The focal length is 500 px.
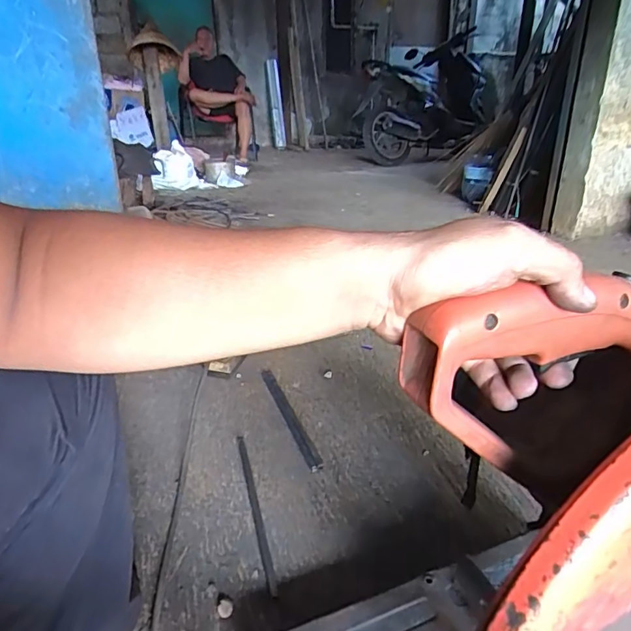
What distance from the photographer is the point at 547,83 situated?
192.8 cm

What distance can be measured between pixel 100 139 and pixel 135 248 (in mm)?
1301

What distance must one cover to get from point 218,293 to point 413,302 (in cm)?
10.3

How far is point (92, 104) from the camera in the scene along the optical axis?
1.356 metres

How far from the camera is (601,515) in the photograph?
0.216 meters

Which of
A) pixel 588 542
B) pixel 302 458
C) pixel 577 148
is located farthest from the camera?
pixel 577 148

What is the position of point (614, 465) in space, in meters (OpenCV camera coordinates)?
(0.135, 0.068, 0.224)

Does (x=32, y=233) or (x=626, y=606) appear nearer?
(x=626, y=606)

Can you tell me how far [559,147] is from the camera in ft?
6.206

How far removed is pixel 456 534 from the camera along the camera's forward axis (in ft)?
2.314

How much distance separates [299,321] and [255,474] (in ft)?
1.961

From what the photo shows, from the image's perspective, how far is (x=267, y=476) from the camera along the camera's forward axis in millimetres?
806

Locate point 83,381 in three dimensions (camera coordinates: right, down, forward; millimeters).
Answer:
(-170, 48, 363)

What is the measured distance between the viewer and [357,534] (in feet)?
2.347

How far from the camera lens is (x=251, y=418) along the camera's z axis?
94.0 centimetres

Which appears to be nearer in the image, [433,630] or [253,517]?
[433,630]

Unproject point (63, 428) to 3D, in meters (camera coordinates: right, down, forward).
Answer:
(-0.179, 0.081, 0.353)

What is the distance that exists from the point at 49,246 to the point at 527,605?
30.4 cm

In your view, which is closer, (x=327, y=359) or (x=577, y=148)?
(x=327, y=359)

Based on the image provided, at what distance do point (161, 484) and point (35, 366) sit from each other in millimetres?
542

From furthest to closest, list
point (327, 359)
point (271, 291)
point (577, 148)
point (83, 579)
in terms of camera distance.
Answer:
point (577, 148)
point (327, 359)
point (83, 579)
point (271, 291)

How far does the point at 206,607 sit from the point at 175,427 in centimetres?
35.7

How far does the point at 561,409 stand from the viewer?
1.168ft
